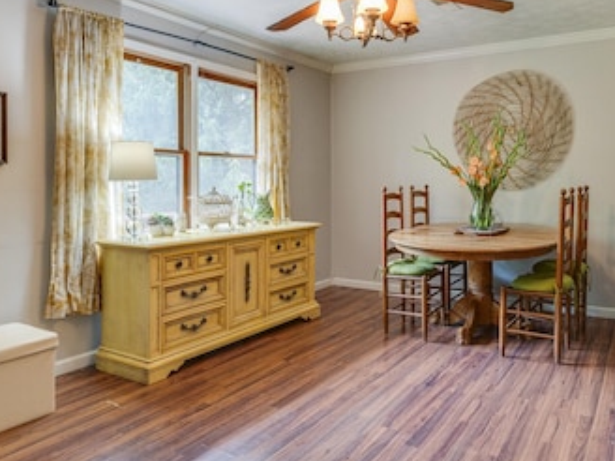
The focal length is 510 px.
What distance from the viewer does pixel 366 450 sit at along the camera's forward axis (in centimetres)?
237

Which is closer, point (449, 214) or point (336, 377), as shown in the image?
point (336, 377)

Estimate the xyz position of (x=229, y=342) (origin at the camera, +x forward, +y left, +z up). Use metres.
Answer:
(3.74, 0.52, -0.76)

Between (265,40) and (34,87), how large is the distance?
2.09 m

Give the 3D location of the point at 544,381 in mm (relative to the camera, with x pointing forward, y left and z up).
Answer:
(3017, -1425, -893)

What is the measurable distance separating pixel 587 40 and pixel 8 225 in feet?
14.8

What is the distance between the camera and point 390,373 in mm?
3240

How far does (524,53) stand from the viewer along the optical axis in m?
4.40

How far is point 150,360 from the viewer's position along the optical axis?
329cm

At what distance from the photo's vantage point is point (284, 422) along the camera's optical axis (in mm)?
2679

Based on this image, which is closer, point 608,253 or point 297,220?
point 608,253

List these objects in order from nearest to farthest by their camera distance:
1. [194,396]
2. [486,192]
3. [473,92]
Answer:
1. [194,396]
2. [486,192]
3. [473,92]

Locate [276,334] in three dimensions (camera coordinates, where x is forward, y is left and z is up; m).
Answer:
(4.15, 0.22, -0.79)

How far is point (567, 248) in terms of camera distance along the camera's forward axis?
3.50 m

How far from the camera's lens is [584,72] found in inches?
163

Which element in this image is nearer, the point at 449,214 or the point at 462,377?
the point at 462,377

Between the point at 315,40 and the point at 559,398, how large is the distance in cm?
347

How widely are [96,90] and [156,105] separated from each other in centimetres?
61

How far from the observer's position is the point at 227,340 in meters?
3.74

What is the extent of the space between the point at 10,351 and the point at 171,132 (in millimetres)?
1957

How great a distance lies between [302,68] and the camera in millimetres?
5255

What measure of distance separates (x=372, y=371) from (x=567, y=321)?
1.55 metres

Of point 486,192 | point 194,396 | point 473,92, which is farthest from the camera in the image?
point 473,92
